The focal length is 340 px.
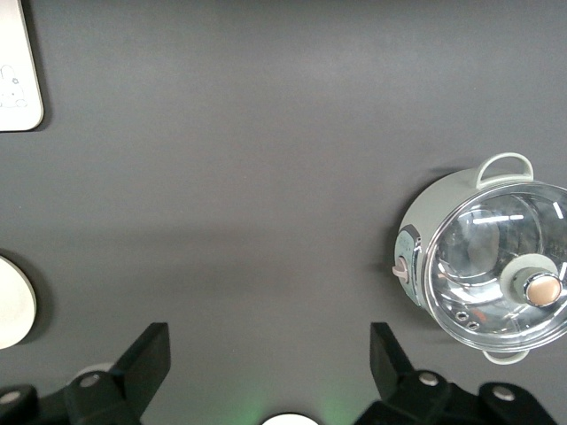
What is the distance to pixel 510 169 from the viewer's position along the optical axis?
542mm

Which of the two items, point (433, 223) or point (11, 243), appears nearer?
point (433, 223)

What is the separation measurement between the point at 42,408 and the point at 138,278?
543mm

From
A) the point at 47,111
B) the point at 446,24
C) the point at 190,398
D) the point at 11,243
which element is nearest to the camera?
the point at 446,24

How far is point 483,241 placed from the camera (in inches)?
21.18

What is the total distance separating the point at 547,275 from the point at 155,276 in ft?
1.893

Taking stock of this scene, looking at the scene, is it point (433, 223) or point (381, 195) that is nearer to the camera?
point (433, 223)

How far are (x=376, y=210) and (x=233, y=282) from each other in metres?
0.276

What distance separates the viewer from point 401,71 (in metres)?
0.513

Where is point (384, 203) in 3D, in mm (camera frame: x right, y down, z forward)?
(161, -18, 563)

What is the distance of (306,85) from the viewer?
0.521 meters

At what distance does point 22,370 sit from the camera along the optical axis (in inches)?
26.05

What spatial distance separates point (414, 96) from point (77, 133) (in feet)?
1.754

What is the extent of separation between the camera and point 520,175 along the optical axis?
0.440 metres

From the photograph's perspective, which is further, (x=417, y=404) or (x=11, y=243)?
(x=11, y=243)

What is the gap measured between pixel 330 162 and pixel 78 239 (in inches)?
17.88

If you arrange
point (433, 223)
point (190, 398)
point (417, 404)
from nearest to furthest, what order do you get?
point (417, 404) < point (433, 223) < point (190, 398)

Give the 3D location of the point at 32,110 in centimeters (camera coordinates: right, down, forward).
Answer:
(-40.1, -16.4, 53.8)

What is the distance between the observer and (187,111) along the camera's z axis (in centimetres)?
53.5

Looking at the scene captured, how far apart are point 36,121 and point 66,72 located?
9.3cm

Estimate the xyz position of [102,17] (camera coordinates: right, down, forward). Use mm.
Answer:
(-273, -293, 505)

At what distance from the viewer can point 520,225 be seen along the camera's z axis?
501mm

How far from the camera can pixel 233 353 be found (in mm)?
641
